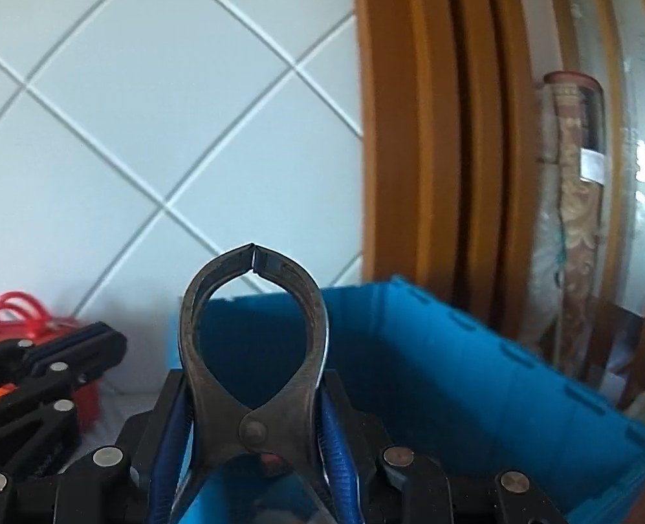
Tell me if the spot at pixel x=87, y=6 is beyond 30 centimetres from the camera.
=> Yes.
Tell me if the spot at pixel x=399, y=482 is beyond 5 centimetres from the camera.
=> Yes.
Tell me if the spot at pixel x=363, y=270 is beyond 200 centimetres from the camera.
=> No.
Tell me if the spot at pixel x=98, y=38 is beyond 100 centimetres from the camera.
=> No.
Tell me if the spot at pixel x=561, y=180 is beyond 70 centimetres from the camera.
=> Yes.
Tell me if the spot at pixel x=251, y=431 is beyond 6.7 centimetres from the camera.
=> Yes.
